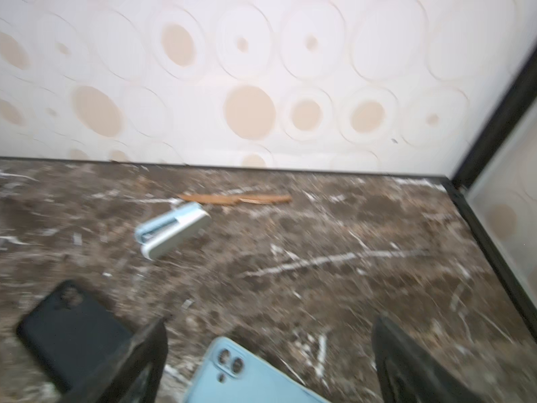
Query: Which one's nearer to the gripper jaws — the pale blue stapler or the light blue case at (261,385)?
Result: Of the light blue case at (261,385) and the pale blue stapler, the fingertips are closer to the light blue case.
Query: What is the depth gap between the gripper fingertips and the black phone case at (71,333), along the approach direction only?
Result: To be level with the black phone case at (71,333), the gripper must still advance 4.5 inches.
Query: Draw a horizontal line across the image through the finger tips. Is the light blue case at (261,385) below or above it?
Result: In the image, the light blue case at (261,385) is below the finger tips.
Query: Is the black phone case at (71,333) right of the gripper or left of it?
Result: In the photo, the black phone case at (71,333) is found to the left of the gripper.
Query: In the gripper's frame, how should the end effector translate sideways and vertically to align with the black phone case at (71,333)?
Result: In the gripper's own frame, pointing the fingers straight at the black phone case at (71,333) calls for a shift of 9.3 inches to the left and 6.7 inches down.
